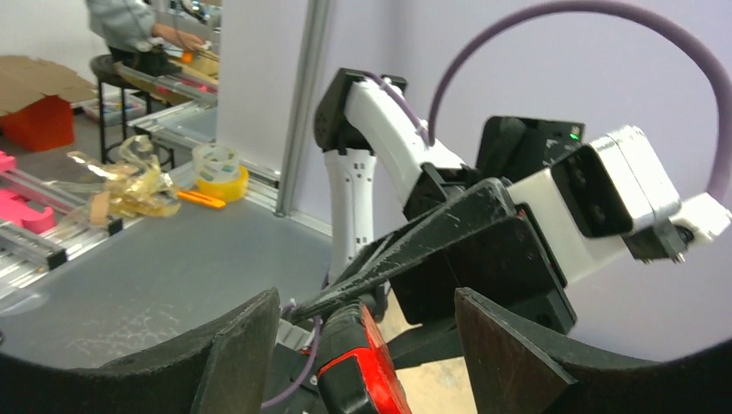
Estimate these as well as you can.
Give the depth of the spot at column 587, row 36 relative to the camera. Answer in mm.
568 millimetres
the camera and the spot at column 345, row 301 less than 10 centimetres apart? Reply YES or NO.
NO
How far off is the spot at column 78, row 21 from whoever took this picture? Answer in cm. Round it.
207 centimetres
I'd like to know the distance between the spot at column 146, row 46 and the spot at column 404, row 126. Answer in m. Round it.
1.20 metres
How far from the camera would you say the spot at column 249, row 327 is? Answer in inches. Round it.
4 inches
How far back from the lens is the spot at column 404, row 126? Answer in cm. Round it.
40 centimetres
